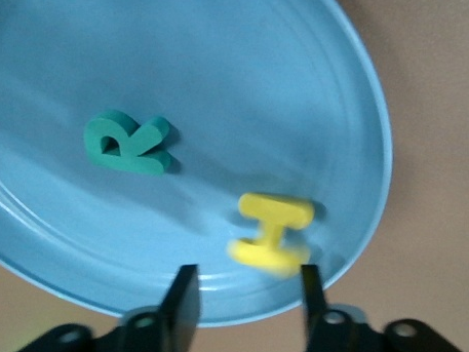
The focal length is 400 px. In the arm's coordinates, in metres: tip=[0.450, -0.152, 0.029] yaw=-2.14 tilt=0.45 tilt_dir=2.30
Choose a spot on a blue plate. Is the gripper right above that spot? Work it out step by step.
Blue plate: at (144, 4)
Where the gripper would land: (255, 254)
Error right in the image ≈ -0.036 m
Error up in the image ≈ 0.105 m
Image right, in the arm's axes = (cos(yaw), sin(yaw)) = (cos(-2.14), sin(-2.14)) = (-0.539, -0.842)
Image up, in the arm's axes = (-sin(yaw), cos(yaw)) = (0.842, -0.539)
Move = error right * image right + error up * image up = -0.036 * (-0.539, -0.842) + 0.105 * (0.842, -0.539) = (0.108, -0.026) m
Goal = tip + move = (0.450, -0.152) + (0.108, -0.026) = (0.558, -0.178) m
Length of the move = sqrt(0.108^2 + (-0.026)^2) = 0.111 m
Lined up (within 0.02 m)? 0.111 >= 0.02, so no
